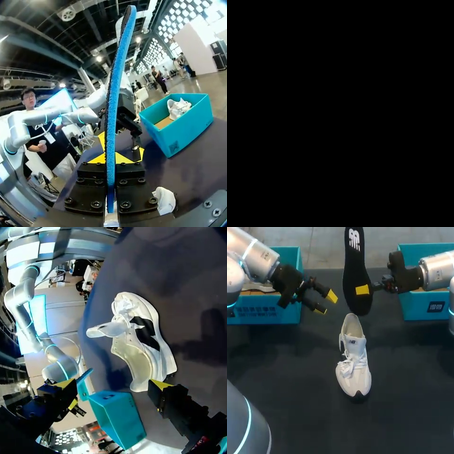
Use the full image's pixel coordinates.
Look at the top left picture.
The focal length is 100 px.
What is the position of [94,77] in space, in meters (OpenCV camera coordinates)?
(-1.376, -2.661, 6.986)

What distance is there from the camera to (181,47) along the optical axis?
398.8cm

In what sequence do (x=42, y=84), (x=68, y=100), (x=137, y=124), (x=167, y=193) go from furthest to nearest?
(x=42, y=84), (x=68, y=100), (x=137, y=124), (x=167, y=193)

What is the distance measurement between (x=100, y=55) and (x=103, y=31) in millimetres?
1964

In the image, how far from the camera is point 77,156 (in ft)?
9.34

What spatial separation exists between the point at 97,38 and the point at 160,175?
20.805 ft

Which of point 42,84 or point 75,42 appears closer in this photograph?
point 75,42

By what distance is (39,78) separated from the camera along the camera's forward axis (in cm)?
437.5

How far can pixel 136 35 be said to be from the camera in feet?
16.58

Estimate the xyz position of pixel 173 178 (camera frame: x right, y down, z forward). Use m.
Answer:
(0.197, 0.210, 0.230)

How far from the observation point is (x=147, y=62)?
6501 mm

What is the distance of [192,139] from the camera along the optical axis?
12.16 inches

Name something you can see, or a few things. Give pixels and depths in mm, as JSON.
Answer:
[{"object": "insole", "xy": [117, 90], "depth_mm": 64}]

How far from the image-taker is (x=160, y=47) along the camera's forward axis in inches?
220.61

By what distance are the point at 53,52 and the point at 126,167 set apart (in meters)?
5.84

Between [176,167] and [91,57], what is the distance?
7265 millimetres

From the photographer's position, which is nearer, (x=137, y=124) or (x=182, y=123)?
(x=137, y=124)

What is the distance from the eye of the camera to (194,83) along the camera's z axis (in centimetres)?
319.3
